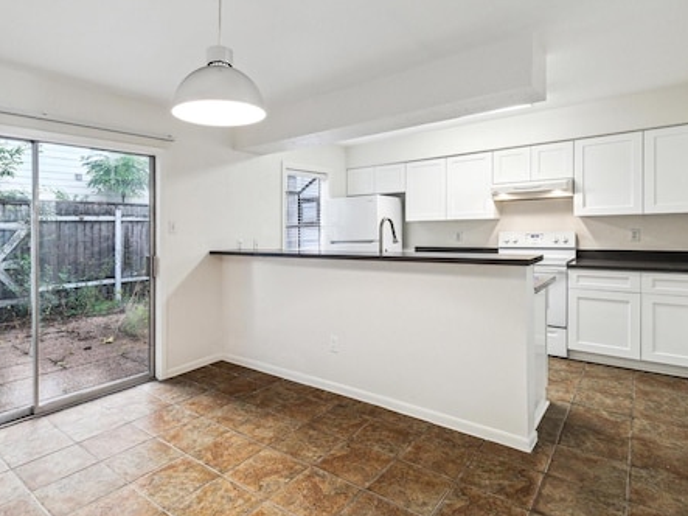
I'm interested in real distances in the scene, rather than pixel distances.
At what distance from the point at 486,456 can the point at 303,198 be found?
3.87 metres

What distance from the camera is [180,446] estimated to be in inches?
99.4

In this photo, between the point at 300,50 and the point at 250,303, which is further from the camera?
the point at 250,303

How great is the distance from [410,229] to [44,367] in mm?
4294

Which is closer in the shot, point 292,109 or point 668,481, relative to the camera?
point 668,481

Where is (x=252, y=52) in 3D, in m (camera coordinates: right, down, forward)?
(-0.60, -1.35, 2.67)

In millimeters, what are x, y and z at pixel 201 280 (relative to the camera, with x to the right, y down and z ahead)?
(-1380, 208, 3993)

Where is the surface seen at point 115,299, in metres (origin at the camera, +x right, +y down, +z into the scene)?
(-1.92, 0.34, 3.45)

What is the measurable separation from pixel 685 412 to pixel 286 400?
275 centimetres

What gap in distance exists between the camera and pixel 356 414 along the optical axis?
9.81ft

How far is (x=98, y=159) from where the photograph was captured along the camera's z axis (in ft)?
10.7

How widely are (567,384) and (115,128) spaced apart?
163 inches

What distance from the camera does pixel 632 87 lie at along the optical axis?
148 inches

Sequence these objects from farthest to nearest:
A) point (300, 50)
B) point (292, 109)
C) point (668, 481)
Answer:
point (292, 109)
point (300, 50)
point (668, 481)

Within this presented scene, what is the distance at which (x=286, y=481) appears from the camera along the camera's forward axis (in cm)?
220

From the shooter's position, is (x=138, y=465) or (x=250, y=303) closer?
(x=138, y=465)

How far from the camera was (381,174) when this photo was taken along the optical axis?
221 inches

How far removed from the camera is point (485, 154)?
189 inches

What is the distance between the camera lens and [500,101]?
9.08ft

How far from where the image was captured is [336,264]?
3298 millimetres

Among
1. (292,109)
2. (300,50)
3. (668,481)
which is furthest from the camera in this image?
(292,109)

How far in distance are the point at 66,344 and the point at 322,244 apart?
327 cm

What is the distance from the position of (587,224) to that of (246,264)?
11.5ft
